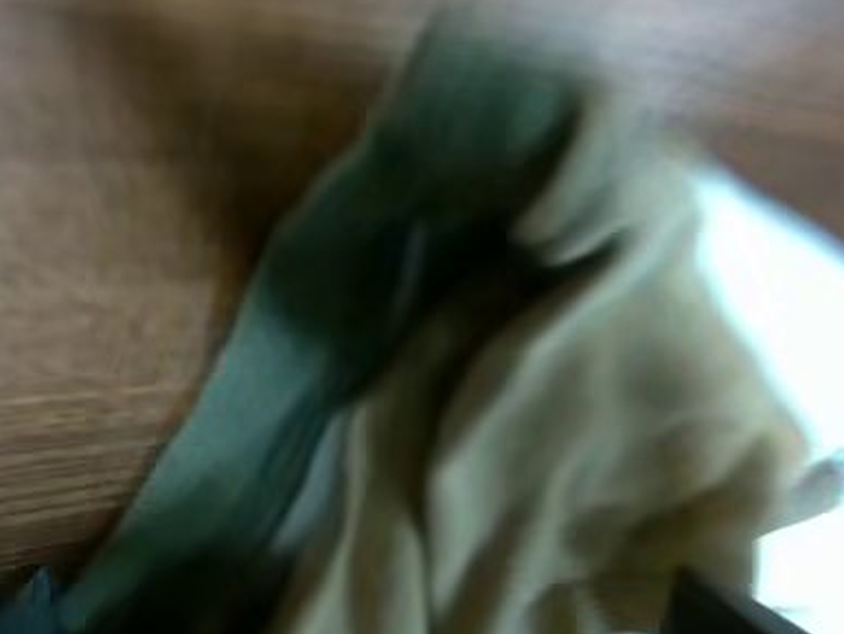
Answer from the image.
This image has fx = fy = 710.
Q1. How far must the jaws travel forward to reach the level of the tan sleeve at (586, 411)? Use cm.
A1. 4.2

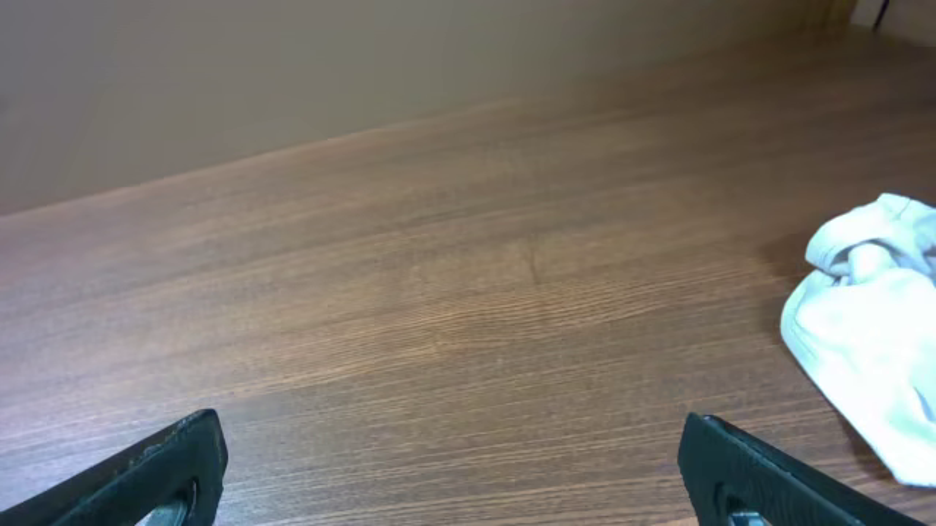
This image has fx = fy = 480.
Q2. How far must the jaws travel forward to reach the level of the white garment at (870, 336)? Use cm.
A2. 13.4

